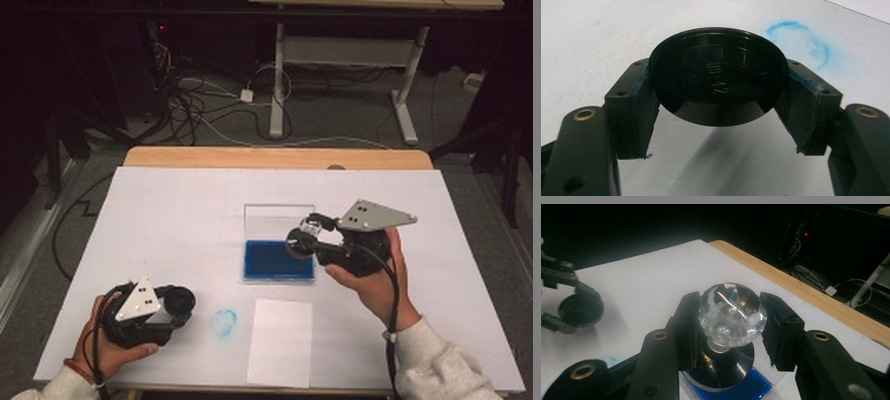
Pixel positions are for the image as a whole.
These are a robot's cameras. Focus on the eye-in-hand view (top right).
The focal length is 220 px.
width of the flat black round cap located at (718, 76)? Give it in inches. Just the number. 1.9
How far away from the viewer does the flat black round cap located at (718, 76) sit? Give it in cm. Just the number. 9.6
